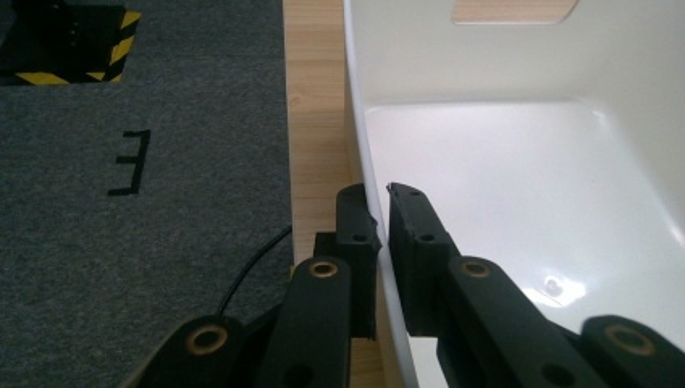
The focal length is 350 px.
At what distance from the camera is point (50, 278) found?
74.7 cm

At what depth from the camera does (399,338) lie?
7.1 centimetres

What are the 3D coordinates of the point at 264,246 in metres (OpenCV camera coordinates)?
(-0.185, 0.123, 0.818)

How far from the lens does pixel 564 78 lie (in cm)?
22.7

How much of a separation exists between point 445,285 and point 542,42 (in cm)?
20.0

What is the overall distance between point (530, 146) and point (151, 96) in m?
1.062

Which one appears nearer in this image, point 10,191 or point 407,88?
point 407,88

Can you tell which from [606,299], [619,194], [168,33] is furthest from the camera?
[168,33]

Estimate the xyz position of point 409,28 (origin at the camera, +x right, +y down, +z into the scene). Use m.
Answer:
(0.036, -0.091, 0.191)

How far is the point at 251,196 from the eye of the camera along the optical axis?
2.876ft

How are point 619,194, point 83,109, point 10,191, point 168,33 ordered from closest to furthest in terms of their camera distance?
1. point 619,194
2. point 10,191
3. point 83,109
4. point 168,33

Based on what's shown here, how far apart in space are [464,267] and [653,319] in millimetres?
172

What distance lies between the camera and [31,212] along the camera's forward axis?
2.667 feet

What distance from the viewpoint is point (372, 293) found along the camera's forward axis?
7.7cm

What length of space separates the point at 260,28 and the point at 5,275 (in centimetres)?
96.2

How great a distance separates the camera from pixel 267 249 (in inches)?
31.99

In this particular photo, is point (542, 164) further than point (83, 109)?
No

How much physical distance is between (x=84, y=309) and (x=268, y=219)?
420 millimetres

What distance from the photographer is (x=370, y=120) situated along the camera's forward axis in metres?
0.231

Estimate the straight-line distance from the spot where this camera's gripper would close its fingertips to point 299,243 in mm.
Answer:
76

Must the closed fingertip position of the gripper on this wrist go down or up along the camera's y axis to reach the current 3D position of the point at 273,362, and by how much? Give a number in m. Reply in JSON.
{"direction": "down", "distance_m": 0.017}

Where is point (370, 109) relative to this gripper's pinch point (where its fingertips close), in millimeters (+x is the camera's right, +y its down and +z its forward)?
(9, -64, 121)

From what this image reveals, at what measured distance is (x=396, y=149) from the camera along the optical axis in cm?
22.1

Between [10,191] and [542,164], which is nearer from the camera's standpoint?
[542,164]

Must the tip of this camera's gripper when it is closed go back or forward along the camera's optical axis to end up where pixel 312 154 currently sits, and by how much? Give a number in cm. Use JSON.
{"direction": "forward", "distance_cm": 9.5}

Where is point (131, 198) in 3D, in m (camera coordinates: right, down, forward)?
(-0.516, 0.010, 0.850)
